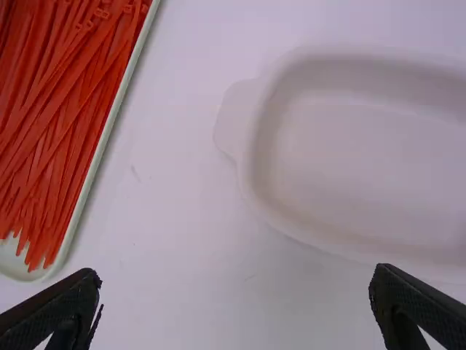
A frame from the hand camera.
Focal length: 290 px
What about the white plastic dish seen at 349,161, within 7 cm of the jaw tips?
nope

